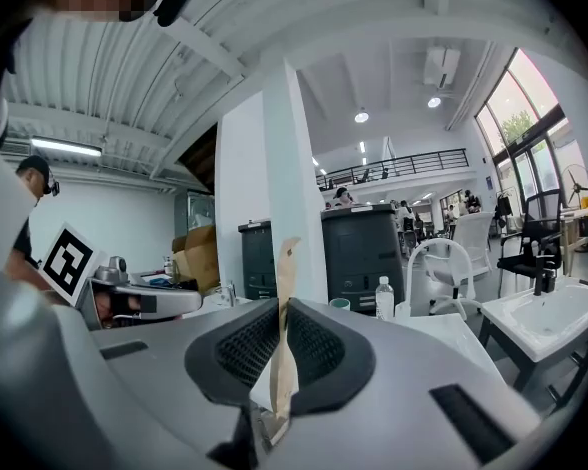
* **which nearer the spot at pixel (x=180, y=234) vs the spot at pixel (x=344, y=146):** The spot at pixel (x=180, y=234)
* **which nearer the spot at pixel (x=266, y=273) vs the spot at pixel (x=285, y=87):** The spot at pixel (x=285, y=87)
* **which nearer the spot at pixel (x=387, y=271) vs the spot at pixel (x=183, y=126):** The spot at pixel (x=387, y=271)
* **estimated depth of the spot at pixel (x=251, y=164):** 1.67 metres
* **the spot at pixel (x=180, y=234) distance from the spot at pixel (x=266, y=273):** 1.66 metres
